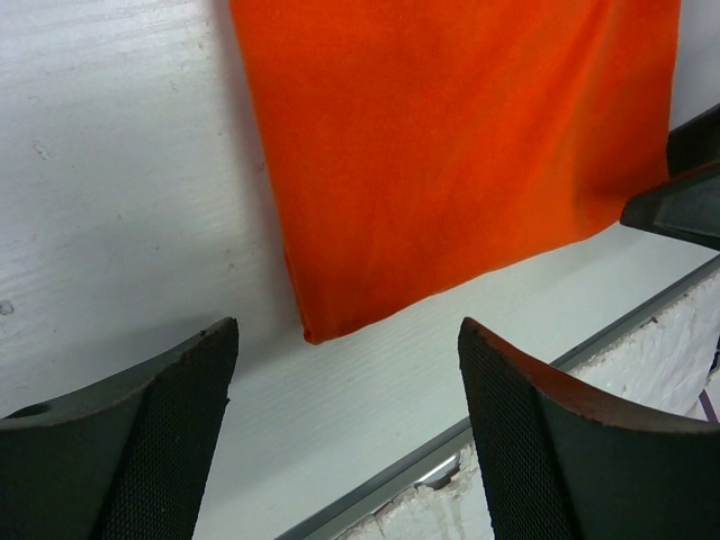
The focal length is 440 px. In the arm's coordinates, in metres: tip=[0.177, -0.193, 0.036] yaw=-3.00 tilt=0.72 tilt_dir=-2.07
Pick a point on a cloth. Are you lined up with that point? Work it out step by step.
Cloth: at (448, 141)
Going straight down, the gripper lands at: (321, 325)
Error right in the picture ≈ 0.050 m
Error up in the picture ≈ 0.067 m
Picture right, in the arm's axes = (cos(yaw), sin(yaw)) = (cos(-3.00), sin(-3.00)) = (-0.990, -0.141)
Picture up, in the arm's axes = (-sin(yaw), cos(yaw)) = (0.141, -0.990)
Move = error right × picture right + error up × picture up = 0.050 × (-0.990, -0.141) + 0.067 × (0.141, -0.990) = (-0.040, -0.073) m
Goal = tip + move = (0.177, -0.193) + (-0.040, -0.073) = (0.137, -0.266) m
Distance to move = √((-0.040)² + (-0.073)²) = 0.083 m
Lined up (within 0.02 m)? 0.083 ≥ 0.02, so no
